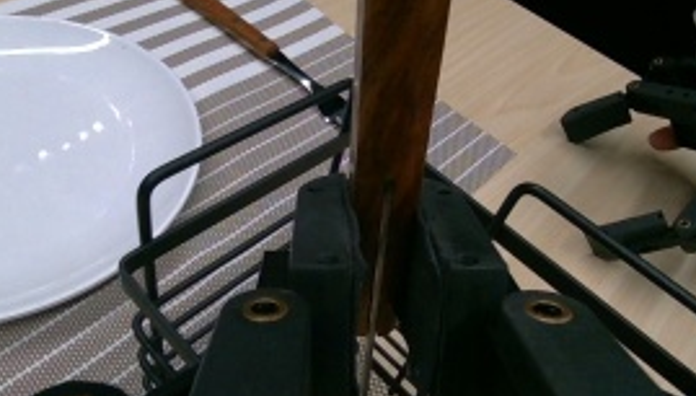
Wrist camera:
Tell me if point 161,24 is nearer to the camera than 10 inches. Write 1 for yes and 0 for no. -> 0
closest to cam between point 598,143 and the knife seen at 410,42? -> knife seen at 410,42
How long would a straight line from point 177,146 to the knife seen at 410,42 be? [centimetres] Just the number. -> 24
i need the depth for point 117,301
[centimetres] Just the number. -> 24
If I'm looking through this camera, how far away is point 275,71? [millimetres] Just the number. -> 363
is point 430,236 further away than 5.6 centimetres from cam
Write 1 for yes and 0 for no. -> 1
